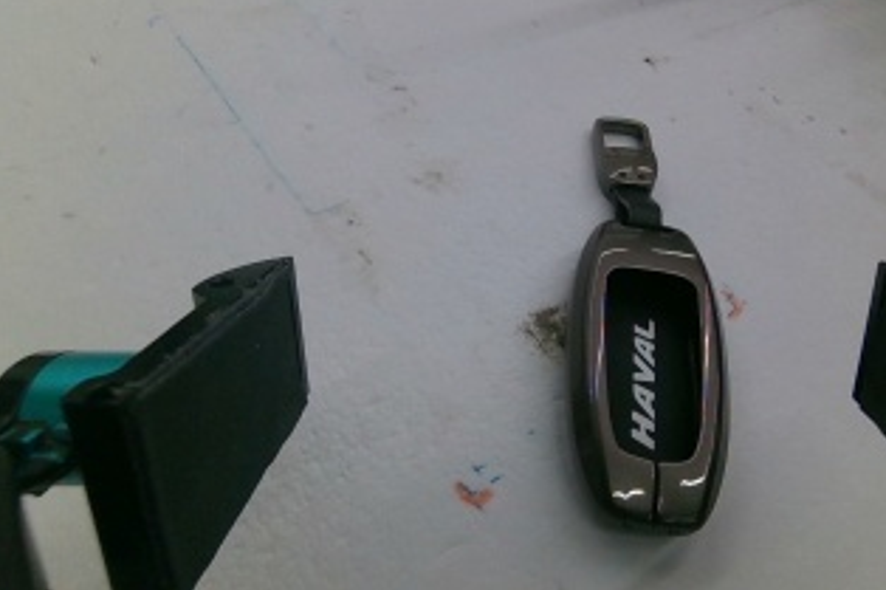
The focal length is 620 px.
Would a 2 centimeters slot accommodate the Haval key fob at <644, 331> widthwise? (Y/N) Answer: N.
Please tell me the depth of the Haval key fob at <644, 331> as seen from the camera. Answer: Looks like 17 centimeters.
